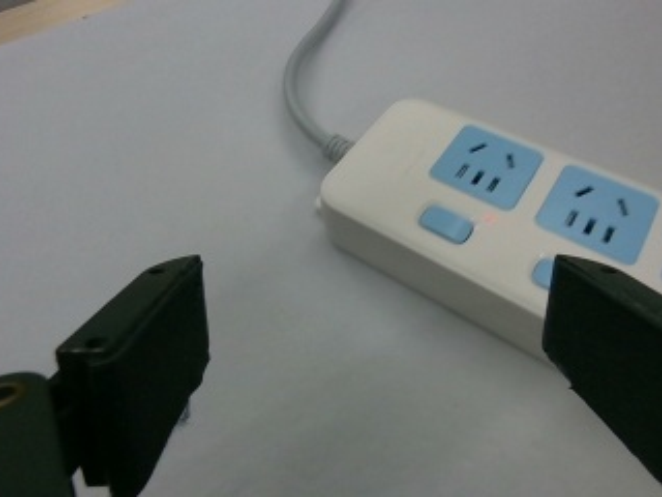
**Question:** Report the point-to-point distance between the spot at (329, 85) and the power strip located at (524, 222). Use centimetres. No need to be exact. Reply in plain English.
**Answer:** The straight-line distance between the spot at (329, 85) and the power strip located at (524, 222) is 14cm.

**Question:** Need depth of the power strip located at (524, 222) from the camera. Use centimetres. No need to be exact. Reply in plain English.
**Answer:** The power strip located at (524, 222) is at a depth of 16cm.

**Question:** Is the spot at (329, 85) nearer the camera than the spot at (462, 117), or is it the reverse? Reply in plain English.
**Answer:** The spot at (329, 85) and the spot at (462, 117) differ in depth, and the closer of them is the spot at (462, 117).

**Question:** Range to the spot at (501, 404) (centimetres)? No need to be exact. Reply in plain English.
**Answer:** The distance between the lens and the spot at (501, 404) is 15cm.

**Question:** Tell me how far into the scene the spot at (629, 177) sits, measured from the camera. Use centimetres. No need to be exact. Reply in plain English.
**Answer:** The distance between the lens and the spot at (629, 177) is 20cm.

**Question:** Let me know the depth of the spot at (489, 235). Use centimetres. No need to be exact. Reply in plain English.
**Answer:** The range from the camera to the spot at (489, 235) is 16cm.

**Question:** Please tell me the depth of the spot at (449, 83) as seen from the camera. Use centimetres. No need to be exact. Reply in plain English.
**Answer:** Looking through the camera, the spot at (449, 83) is about 24cm away.

